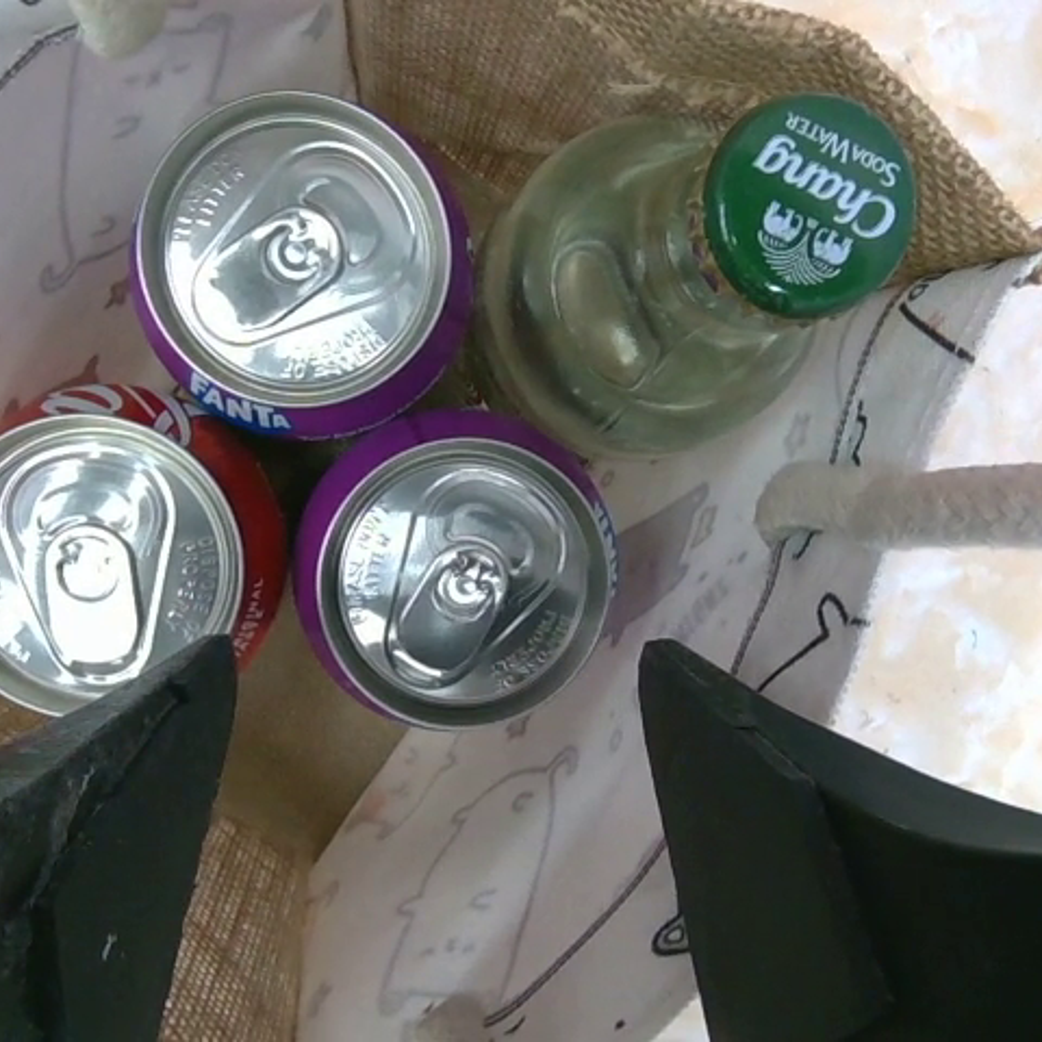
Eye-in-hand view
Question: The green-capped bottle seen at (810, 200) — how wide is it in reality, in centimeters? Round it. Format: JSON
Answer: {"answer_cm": 5}

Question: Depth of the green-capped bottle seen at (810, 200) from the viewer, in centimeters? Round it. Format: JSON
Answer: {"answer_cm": 10}

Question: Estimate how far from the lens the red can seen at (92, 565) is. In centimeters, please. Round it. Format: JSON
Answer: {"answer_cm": 15}

